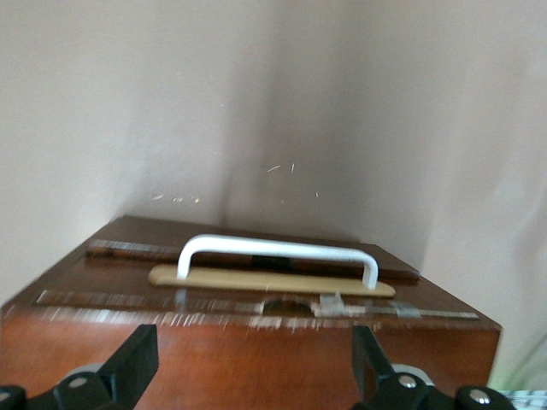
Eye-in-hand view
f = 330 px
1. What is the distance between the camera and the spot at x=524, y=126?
around 47.4 centimetres
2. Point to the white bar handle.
x=278, y=253
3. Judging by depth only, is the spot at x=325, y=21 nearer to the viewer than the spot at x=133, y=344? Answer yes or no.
no
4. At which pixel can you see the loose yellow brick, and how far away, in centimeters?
not in frame
